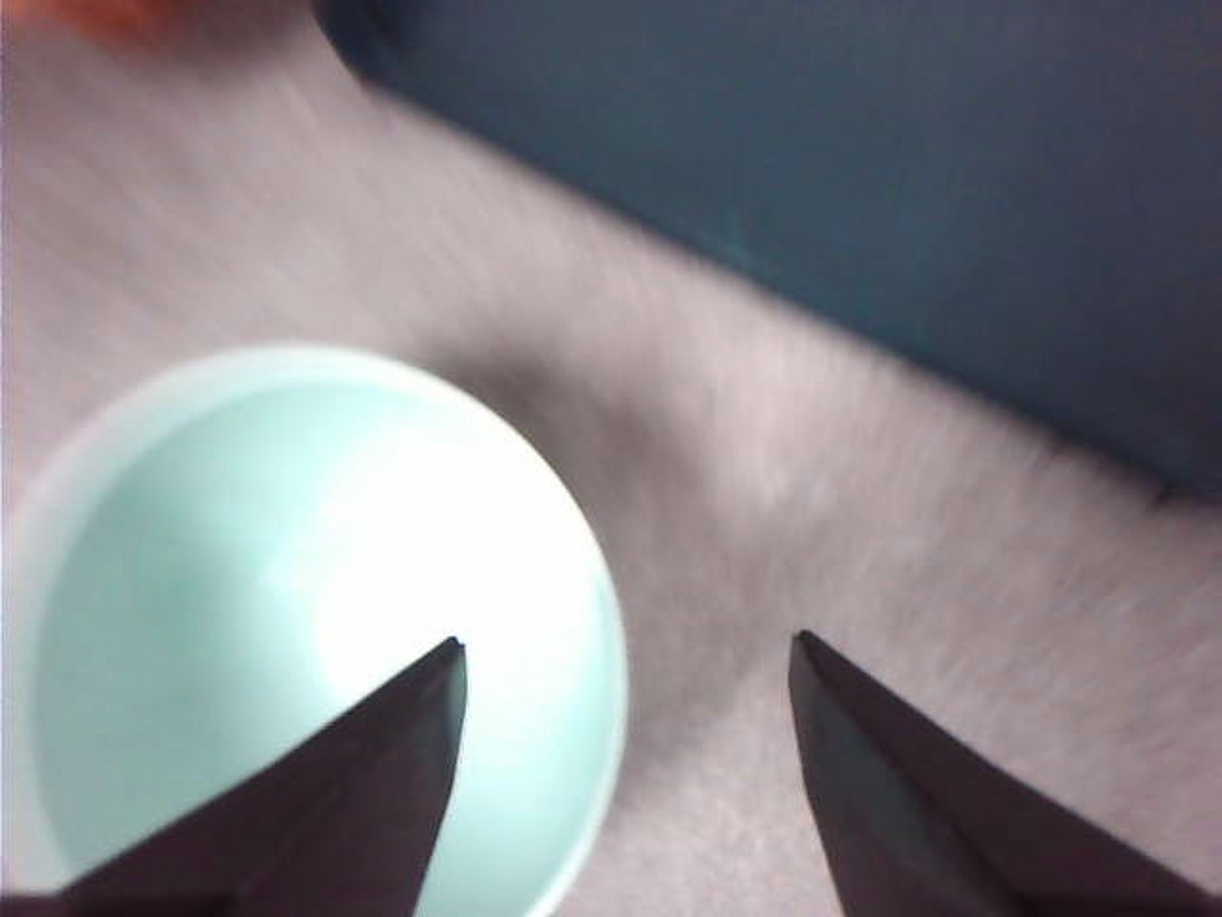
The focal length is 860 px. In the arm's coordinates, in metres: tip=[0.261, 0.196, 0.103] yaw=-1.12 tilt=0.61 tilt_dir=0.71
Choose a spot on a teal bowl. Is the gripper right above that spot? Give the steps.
Teal bowl: at (277, 520)
Where the gripper would land: (690, 657)
Offset right in the image ~ -0.095 m
Offset up in the image ~ 0.031 m
Image right, in the arm's axes = (cos(yaw), sin(yaw)) = (cos(-1.12), sin(-1.12)) = (0.436, -0.900)
Image up, in the arm's axes = (-sin(yaw), cos(yaw)) = (0.900, 0.436)
Move = offset right * image right + offset up * image up = -0.095 * (0.436, -0.900) + 0.031 * (0.900, 0.436) = (-0.014, 0.099) m
Target = tip + move = (0.261, 0.196) + (-0.014, 0.099) = (0.247, 0.295) m
Distance to move = sqrt((-0.014)**2 + 0.099**2) = 0.100 m
Lined up (within 0.02 m)? 0.100 >= 0.02, so no
